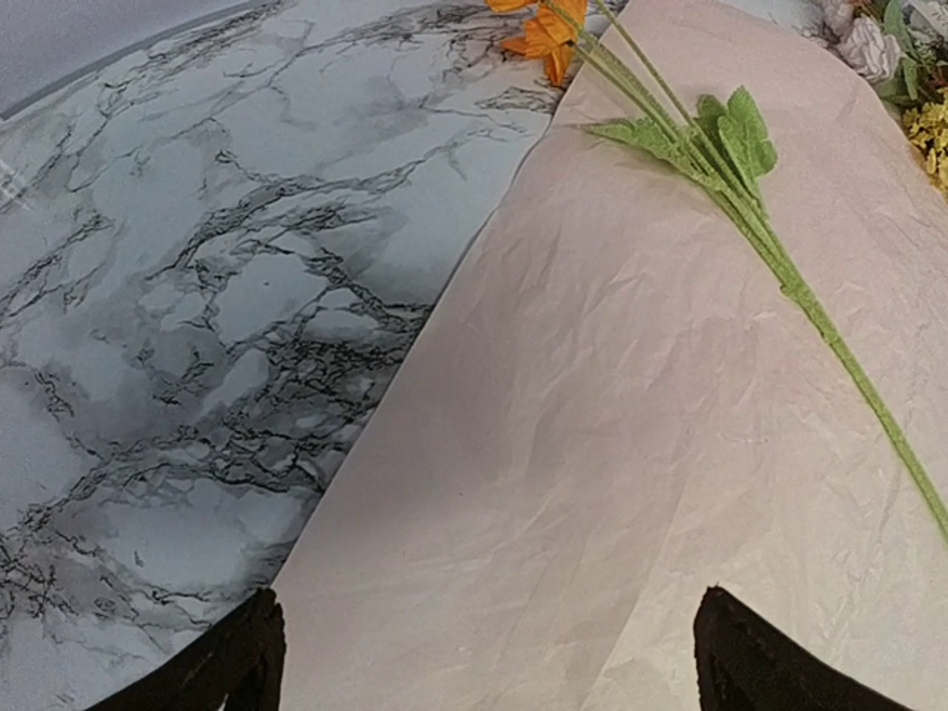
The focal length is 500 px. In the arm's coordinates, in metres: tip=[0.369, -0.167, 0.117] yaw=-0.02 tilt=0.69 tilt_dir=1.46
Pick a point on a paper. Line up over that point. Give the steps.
Paper: at (613, 430)
Spot straight below the gripper: (469, 561)
Error right in the image ≈ 0.063 m
Error up in the image ≈ 0.053 m
Image right, in the arm's axes = (cos(yaw), sin(yaw)) = (cos(-0.02), sin(-0.02)) = (1.000, -0.020)
Image up, in the arm's axes = (-sin(yaw), cos(yaw)) = (0.020, 1.000)
Move = error right * image right + error up * image up = 0.063 * (1.000, -0.020) + 0.053 * (0.020, 1.000) = (0.064, 0.052) m
Goal = tip + move = (0.369, -0.167) + (0.064, 0.052) = (0.433, -0.115) m
Length of the move = sqrt(0.064^2 + 0.052^2) = 0.082 m
Lined up before moving (within 0.02 m)? 0.082 >= 0.02, so no
